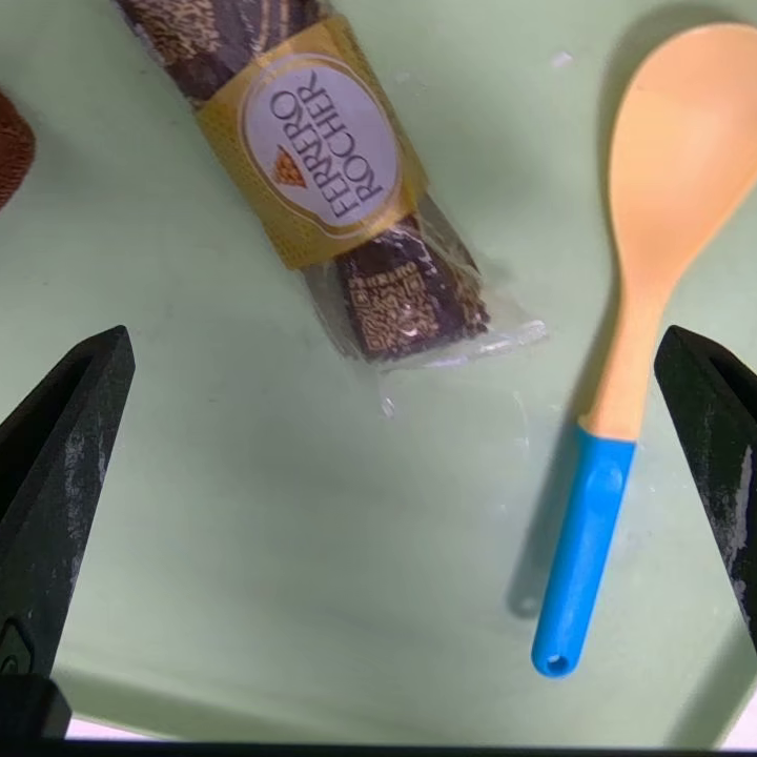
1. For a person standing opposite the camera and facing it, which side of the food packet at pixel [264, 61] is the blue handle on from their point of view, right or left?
left
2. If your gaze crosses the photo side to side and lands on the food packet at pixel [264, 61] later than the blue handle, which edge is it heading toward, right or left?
left
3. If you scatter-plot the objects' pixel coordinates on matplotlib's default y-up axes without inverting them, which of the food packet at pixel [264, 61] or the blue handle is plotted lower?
the food packet
